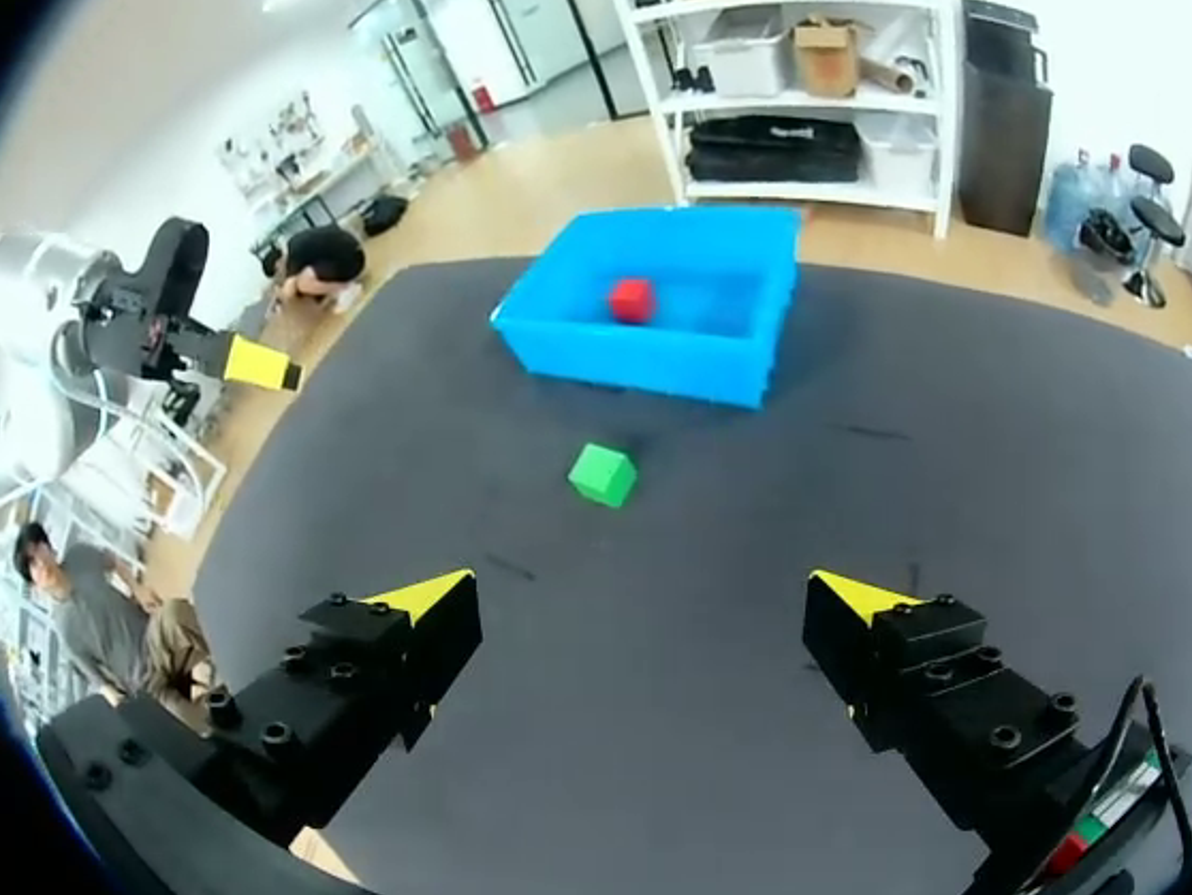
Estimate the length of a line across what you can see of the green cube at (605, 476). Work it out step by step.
Physical size: about 4.1 cm
Edges: (578, 462), (631, 489)
Size in the image = sqrt((631 - 578)^2 + (489 - 462)^2) = 59 px
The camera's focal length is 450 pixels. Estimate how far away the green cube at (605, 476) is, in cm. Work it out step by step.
Distance from the camera = focal length * physical size / size in the image = 450 * 4.1 / 59 = 31.3 cm
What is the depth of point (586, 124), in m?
3.155
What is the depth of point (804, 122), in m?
1.534
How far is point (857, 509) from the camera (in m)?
0.264
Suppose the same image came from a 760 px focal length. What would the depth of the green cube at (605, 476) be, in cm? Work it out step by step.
Distance from the camera = focal length * physical size / size in the image = 760 * 4.1 / 59 = 52.8 cm
